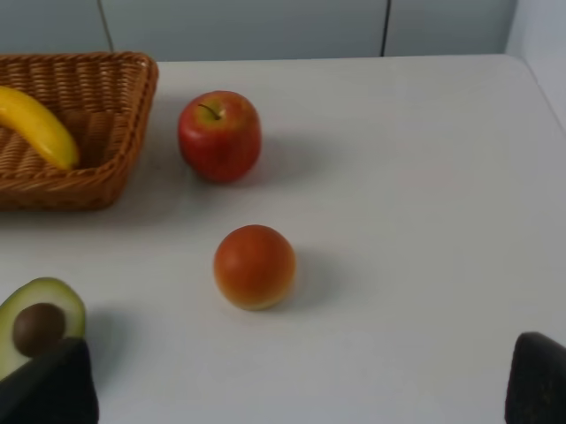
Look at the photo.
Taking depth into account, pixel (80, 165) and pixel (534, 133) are 45.4 centimeters apart.
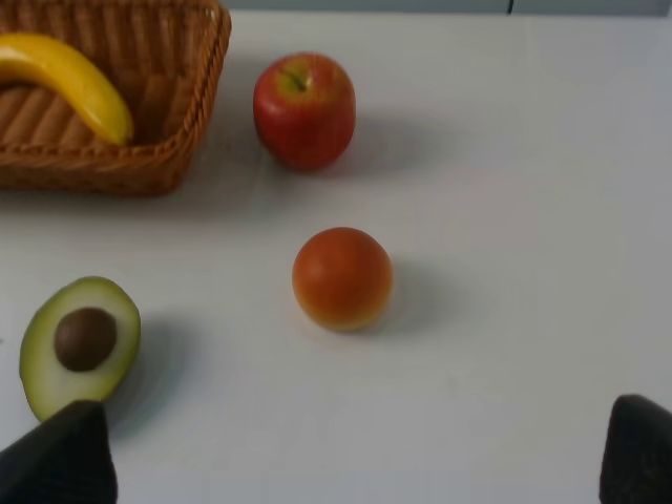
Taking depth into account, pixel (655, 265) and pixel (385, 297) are 19.2 centimeters apart.
